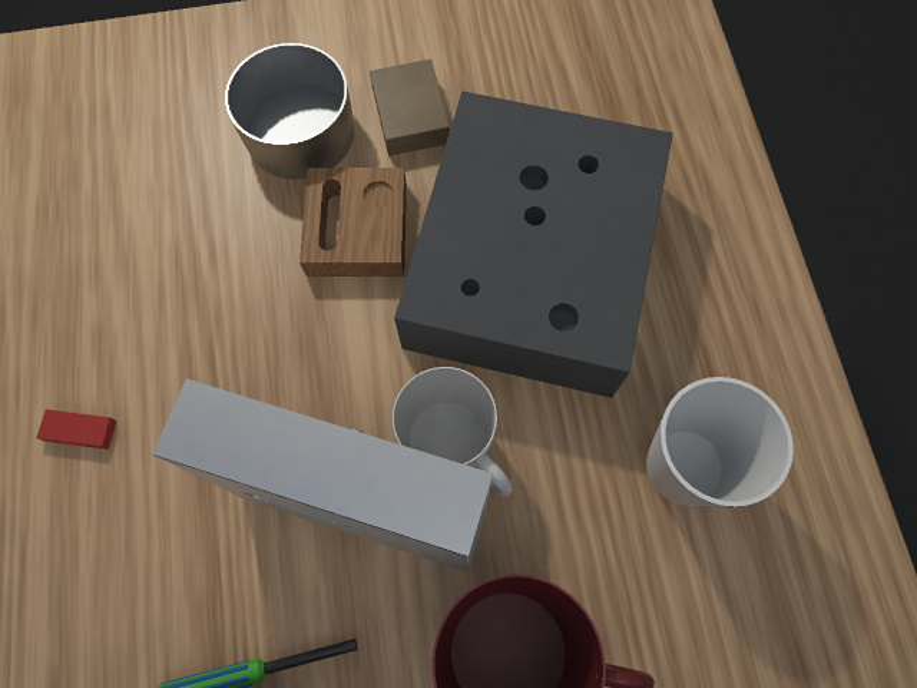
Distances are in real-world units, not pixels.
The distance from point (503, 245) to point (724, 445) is 22.3 centimeters.
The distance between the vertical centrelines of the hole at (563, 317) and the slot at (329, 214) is 21.4 centimeters.
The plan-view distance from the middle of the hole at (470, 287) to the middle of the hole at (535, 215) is 7.7 centimeters.
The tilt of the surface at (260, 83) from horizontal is 88°.
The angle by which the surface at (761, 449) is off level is 82°.
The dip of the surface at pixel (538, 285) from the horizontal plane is 0°.
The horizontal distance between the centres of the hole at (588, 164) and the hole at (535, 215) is 6.3 centimeters.
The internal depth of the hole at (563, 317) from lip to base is 1.3 centimeters.
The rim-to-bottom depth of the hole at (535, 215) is 2.1 centimeters.
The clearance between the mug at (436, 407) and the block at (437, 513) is 0.9 centimeters.
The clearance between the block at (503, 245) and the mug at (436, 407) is 2.8 centimeters.
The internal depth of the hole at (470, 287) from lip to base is 1.4 centimeters.
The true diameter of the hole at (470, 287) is 1.4 centimeters.
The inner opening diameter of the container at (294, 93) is 9.8 centimeters.
